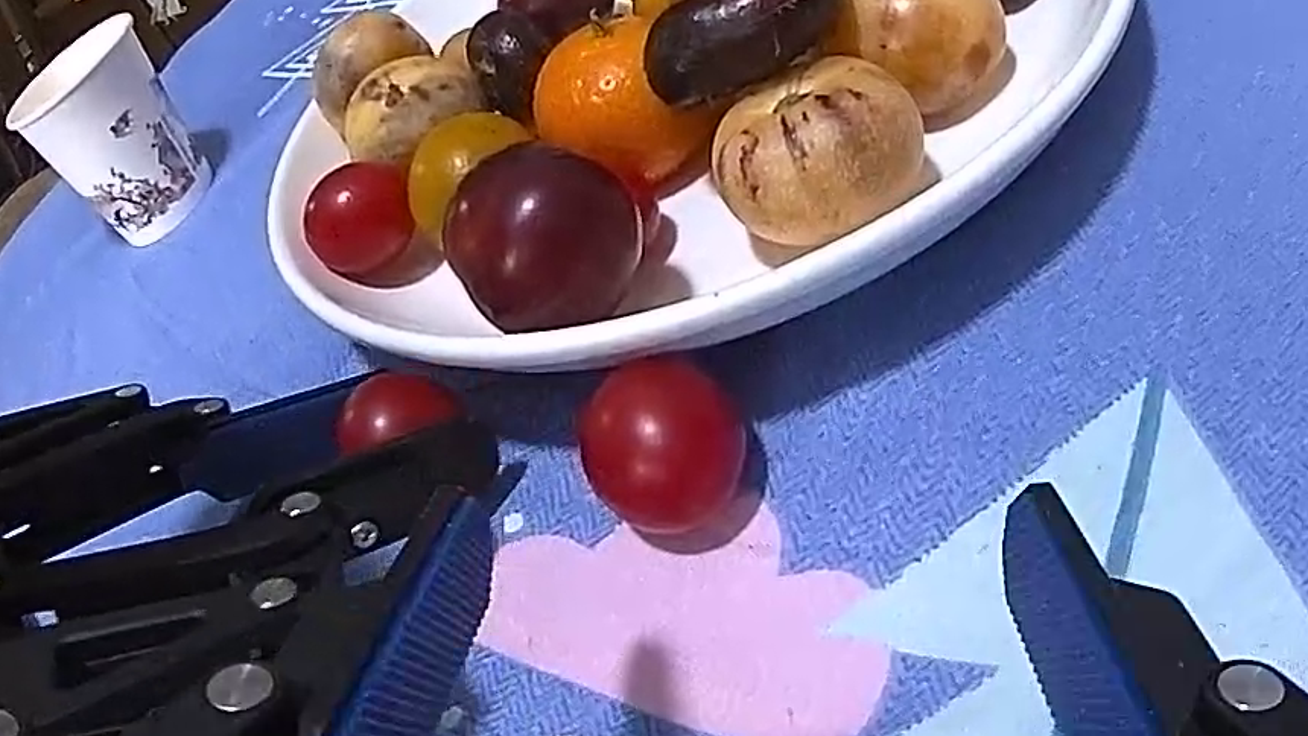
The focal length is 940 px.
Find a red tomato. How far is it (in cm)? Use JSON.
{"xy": [385, 408], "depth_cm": 18.2}
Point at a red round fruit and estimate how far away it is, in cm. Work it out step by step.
Location: (656, 435)
Edge pixels: (600, 383), (723, 505)
Size in pixels = √((723 − 600)² + (505 − 383)²) = 173 px
Actual size ≈ 3.1 cm
Depth = focal length × actual size ÷ size in pixels = 940 × 3.1 ÷ 173 = 16.8 cm
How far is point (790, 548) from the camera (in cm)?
16.7
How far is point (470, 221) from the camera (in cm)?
17.5
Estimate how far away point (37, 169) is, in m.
1.60
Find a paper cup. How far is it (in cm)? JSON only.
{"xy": [99, 113], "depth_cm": 30.7}
